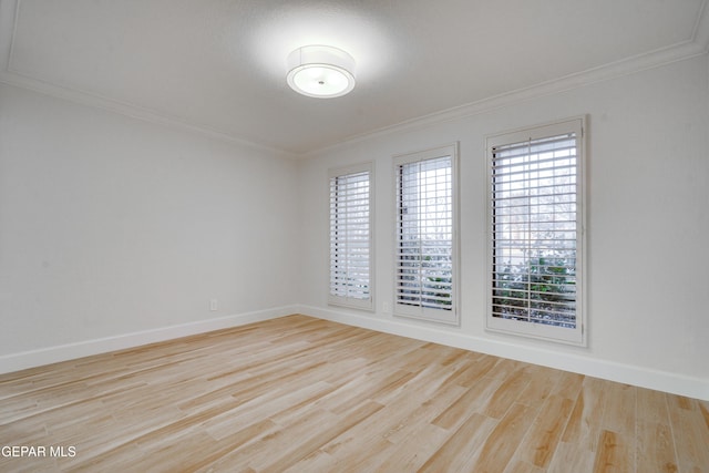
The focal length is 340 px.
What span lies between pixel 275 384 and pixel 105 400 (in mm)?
1172

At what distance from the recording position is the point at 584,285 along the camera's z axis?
2.90 meters

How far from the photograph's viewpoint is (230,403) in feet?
7.76

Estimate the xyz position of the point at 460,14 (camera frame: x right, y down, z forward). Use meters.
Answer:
(0.69, -1.44, 2.20)

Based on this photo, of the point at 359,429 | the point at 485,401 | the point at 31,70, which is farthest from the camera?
the point at 31,70

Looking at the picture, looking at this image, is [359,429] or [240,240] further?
[240,240]

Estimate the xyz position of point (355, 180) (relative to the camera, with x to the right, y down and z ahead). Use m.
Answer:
(0.01, -0.79, 4.76)

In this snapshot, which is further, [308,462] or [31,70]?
[31,70]

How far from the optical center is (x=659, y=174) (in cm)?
264

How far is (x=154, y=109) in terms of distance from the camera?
3689mm

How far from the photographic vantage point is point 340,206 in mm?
4938

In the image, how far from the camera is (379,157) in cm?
447

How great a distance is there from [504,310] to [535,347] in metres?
0.41

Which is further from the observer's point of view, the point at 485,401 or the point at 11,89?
the point at 11,89

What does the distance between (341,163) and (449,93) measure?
1982 mm

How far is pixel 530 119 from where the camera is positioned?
3.26m

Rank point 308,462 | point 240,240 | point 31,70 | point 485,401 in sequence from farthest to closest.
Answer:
point 240,240, point 31,70, point 485,401, point 308,462

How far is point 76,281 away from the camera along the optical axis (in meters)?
3.30

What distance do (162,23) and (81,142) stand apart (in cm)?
182

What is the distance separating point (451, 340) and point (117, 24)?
13.0ft

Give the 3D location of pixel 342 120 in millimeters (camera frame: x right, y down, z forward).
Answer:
(-138, -1383, 4039)

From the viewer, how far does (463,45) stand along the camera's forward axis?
8.32 ft

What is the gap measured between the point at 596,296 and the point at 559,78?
1.92 m
